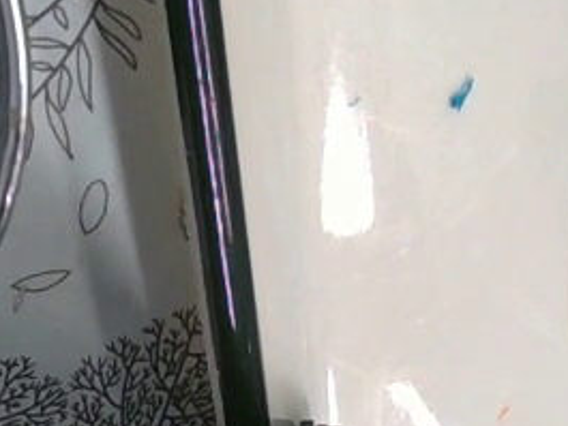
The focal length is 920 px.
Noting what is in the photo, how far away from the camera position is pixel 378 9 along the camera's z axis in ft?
0.45

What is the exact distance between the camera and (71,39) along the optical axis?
118 mm

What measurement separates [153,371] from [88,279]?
19mm

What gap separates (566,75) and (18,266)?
9.7 cm

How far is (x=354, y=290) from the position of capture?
0.15 metres

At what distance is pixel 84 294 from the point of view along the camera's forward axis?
0.13m

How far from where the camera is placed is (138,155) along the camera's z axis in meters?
0.13

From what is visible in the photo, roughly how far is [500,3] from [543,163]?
3.1 centimetres

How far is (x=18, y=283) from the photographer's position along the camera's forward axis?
12.3cm

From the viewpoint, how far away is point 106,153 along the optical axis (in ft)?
0.41

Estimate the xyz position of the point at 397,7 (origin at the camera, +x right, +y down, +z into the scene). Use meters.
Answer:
(0.016, -0.029, 0.139)

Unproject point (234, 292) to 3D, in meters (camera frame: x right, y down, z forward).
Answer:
(-0.007, 0.011, 0.128)

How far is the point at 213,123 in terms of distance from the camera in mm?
118

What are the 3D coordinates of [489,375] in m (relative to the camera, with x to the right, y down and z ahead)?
(0.039, 0.031, 0.174)

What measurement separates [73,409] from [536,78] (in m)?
0.09

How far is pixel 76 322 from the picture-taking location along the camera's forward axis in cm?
13.0

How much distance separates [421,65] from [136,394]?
66mm
